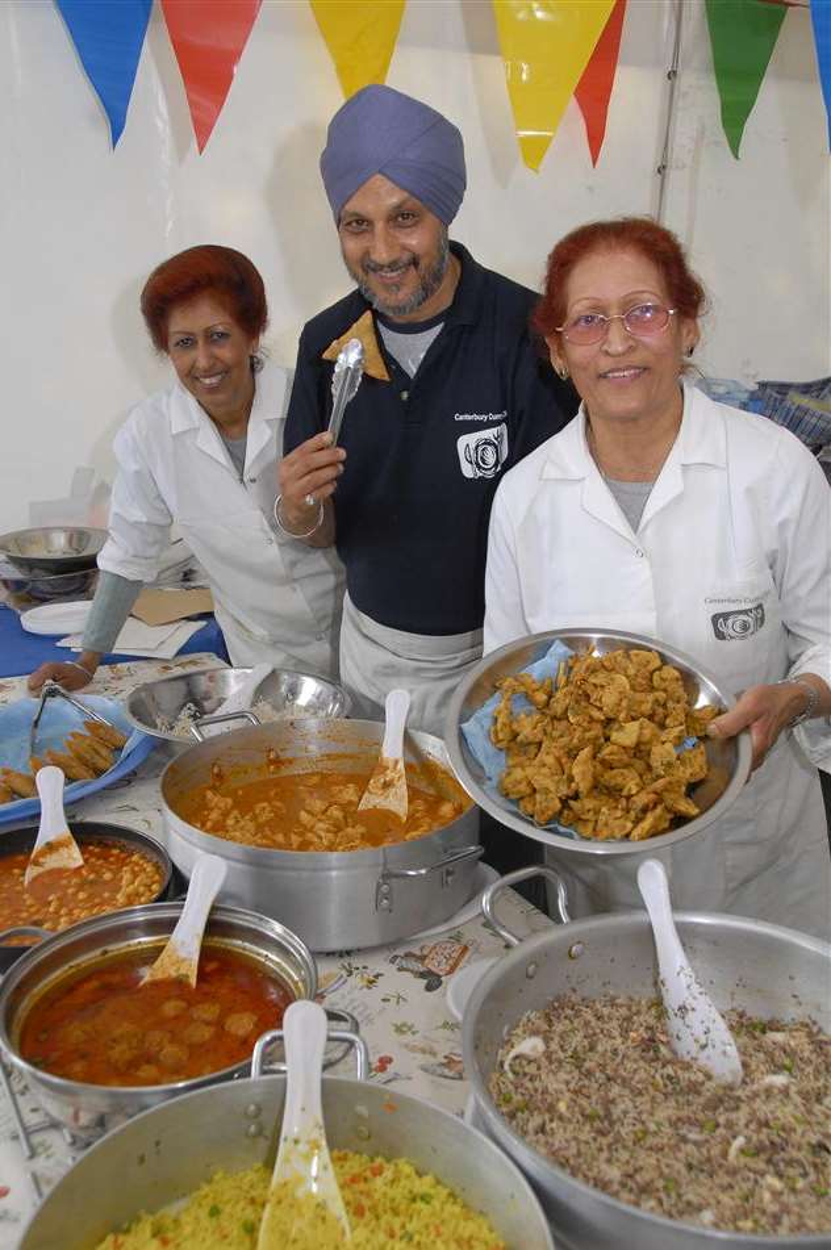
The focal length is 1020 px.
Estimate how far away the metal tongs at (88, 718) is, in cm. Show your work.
Opposite edges: (30, 734), (117, 735)
Physical size across the view ≈ 19.2 cm
Apparent size = √((117 - 30)² + (735 - 734)²) = 87 px
Depth = focal length · physical size / apparent size = 1020 · 19.2 / 87 = 225.1 cm
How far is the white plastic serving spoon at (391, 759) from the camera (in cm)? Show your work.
Opposite edges: (407, 691), (379, 811)
Physical size across the view ≈ 21.8 cm
Apparent size = √((407 - 379)² + (811 - 691)²) = 123 px
Depth = focal length · physical size / apparent size = 1020 · 21.8 / 123 = 180.8 cm
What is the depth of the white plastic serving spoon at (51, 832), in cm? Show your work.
Opposite edges: (51, 765), (39, 877)
Physical size across the view ≈ 18.8 cm
Apparent size = √((51 - 39)² + (877 - 765)²) = 113 px
Depth = focal length · physical size / apparent size = 1020 · 18.8 / 113 = 169.7 cm
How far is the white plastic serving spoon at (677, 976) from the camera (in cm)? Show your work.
Opposite edges: (640, 865), (731, 1083)
Physical size across the view ≈ 29.7 cm
Apparent size = √((731 - 640)² + (1083 - 865)²) = 236 px
Depth = focal length · physical size / apparent size = 1020 · 29.7 / 236 = 128.4 cm
